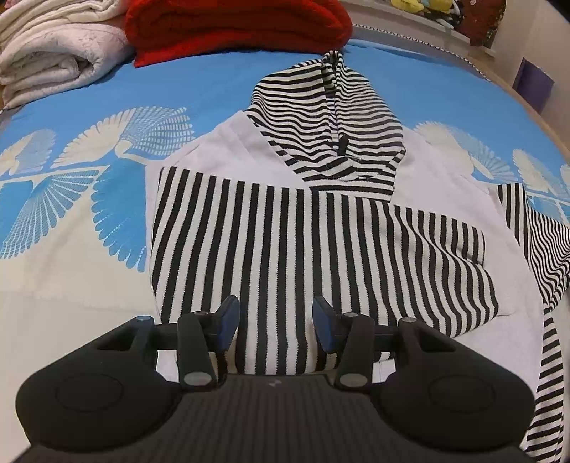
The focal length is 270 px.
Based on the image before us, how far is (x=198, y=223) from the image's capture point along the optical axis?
0.241 metres

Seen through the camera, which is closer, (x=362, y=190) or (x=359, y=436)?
(x=359, y=436)

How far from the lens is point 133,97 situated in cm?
40.9

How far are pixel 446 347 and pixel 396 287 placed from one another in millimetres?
163

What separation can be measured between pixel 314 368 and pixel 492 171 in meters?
0.454

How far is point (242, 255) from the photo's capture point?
9.20 inches

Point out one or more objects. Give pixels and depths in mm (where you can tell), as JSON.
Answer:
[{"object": "small hoodie", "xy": [221, 142], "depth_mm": 313}, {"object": "striped sleeve", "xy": [285, 256], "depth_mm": 236}, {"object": "rolled white blanket", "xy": [53, 53]}, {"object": "folded red blanket", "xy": [234, 28], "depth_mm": 477}]

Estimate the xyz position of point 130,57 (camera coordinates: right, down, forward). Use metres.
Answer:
(-0.422, -0.515, 0.534)

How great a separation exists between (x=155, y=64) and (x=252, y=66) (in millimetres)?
263

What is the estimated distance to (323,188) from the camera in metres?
0.289

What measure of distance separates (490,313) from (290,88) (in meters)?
0.420

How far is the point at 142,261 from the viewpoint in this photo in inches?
9.11

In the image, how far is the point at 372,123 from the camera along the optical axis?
0.347 meters

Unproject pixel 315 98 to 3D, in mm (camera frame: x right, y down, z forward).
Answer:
(59, -220, 374)

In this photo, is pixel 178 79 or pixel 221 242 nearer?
pixel 221 242

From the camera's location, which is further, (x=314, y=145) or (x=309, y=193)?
(x=314, y=145)

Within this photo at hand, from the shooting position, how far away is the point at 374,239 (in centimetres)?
25.3

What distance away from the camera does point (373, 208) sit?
26.5 centimetres
